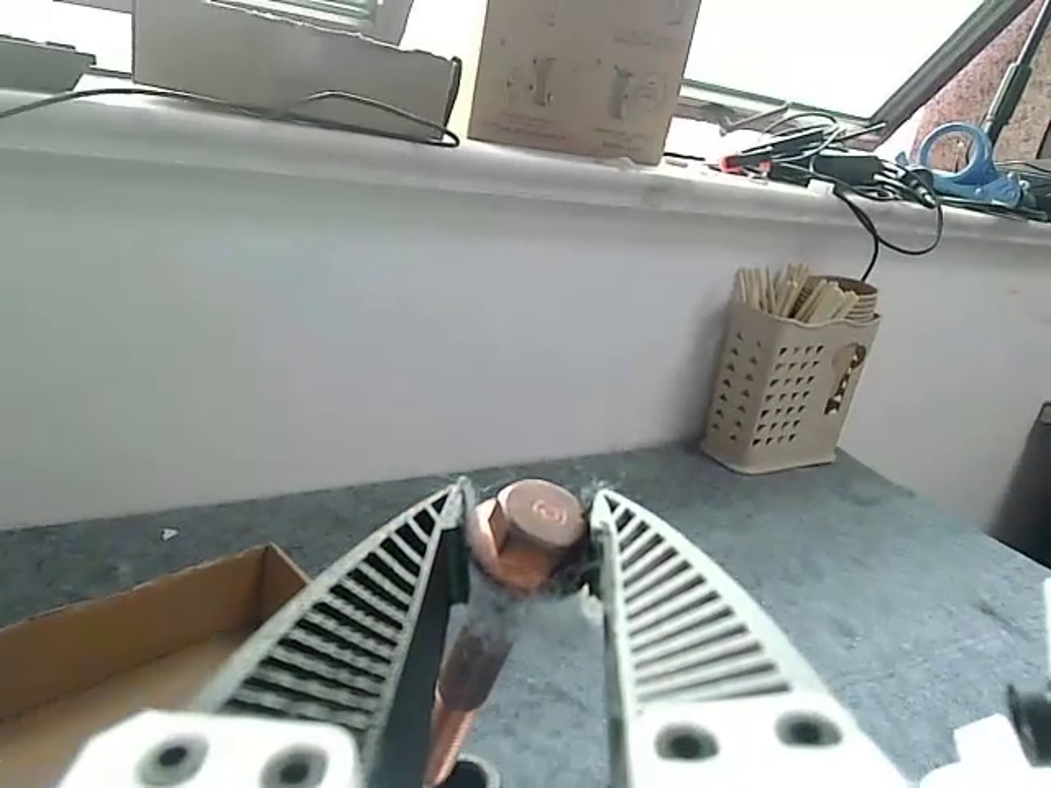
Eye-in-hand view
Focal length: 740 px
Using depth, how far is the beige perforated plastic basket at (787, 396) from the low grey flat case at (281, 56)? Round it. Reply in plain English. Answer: Straight-line distance, the beige perforated plastic basket to the low grey flat case: 52 cm.
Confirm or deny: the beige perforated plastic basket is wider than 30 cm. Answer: no
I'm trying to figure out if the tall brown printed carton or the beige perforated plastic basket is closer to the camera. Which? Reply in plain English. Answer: From the camera's viewpoint, the closer of the tall brown printed carton and the beige perforated plastic basket is the tall brown printed carton.
